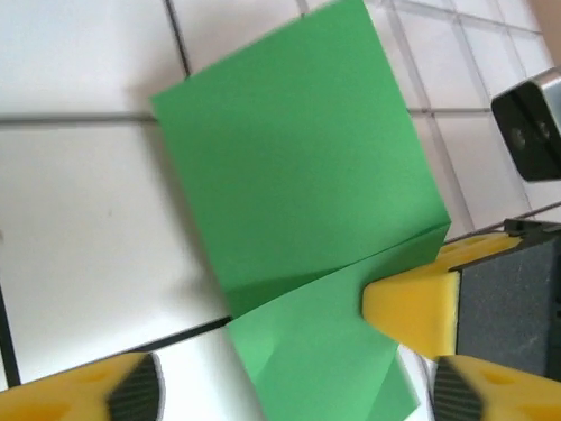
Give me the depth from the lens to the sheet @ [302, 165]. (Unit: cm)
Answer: It's roughly 17.8 centimetres from the lens.
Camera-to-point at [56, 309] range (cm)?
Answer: Roughly 16.5 centimetres.
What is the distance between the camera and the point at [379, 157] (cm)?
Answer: It's 17.5 centimetres away.
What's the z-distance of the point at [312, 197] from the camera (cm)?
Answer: Estimated at 17.8 centimetres.
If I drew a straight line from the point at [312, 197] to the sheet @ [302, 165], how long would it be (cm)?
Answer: Straight line: 1.3 centimetres.
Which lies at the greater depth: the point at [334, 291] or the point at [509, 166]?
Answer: Farther: the point at [509, 166]
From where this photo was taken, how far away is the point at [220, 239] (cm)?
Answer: It's 18.3 centimetres away.
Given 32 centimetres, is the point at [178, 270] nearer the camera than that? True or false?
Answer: True.
